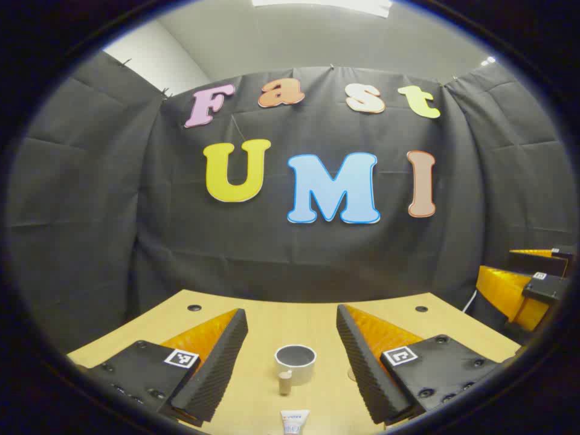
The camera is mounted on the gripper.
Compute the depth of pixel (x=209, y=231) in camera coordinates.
0.791 metres
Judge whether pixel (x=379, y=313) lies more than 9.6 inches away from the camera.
yes
